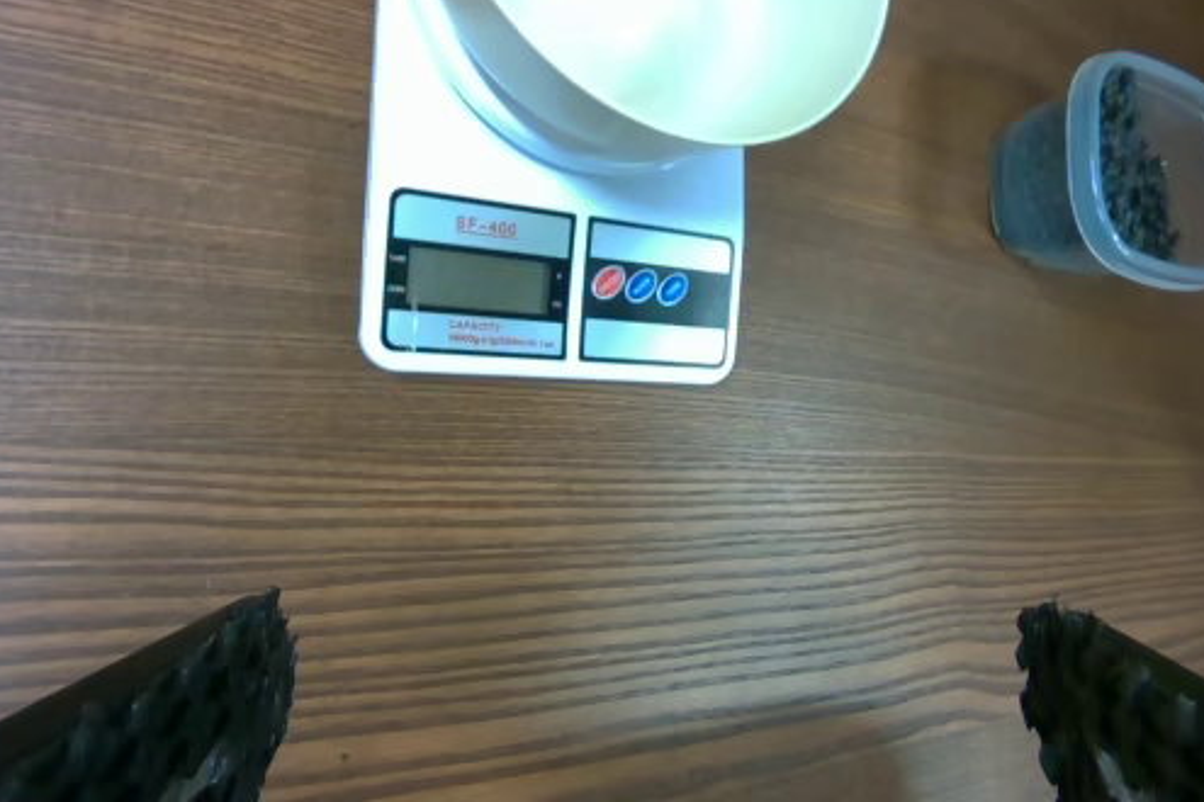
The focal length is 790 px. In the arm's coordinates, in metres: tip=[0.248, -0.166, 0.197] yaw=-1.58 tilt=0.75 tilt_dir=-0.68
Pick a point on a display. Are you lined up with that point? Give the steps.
Display: at (460, 280)
Going straight down, the gripper lands at: (371, 512)
Offset right in the image ≈ 0.022 m
Offset up in the image ≈ 0.081 m
Image right, in the arm's axes = (cos(yaw), sin(yaw)) = (cos(-1.58), sin(-1.58)) = (-0.009, -1.000)
Image up, in the arm's axes = (-sin(yaw), cos(yaw)) = (1.000, -0.009)
Move = offset right · image right + offset up · image up = 0.022 · (-0.009, -1.000) + 0.081 · (1.000, -0.009) = (0.081, -0.023) m
Goal = tip + move = (0.248, -0.166) + (0.081, -0.023) = (0.329, -0.189) m
Length of the move = √(0.081² + (-0.023)²) = 0.084 m
Lined up (within 0.02 m)? 0.084 ≥ 0.02, so no
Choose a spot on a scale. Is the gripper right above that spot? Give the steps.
Scale: at (558, 256)
Going straight down, the gripper lands at: (371, 512)
Offset right in the image ≈ 0.058 m
Offset up in the image ≈ 0.095 m
Image right, in the arm's axes = (cos(yaw), sin(yaw)) = (cos(-1.58), sin(-1.58)) = (-0.009, -1.000)
Image up, in the arm's axes = (-sin(yaw), cos(yaw)) = (1.000, -0.009)
Move = offset right · image right + offset up · image up = 0.058 · (-0.009, -1.000) + 0.095 · (1.000, -0.009) = (0.094, -0.059) m
Goal = tip + move = (0.248, -0.166) + (0.094, -0.059) = (0.342, -0.225) m
Length of the move = √(0.094² + (-0.059)²) = 0.111 m
Lined up (within 0.02 m)? 0.111 ≥ 0.02, so no
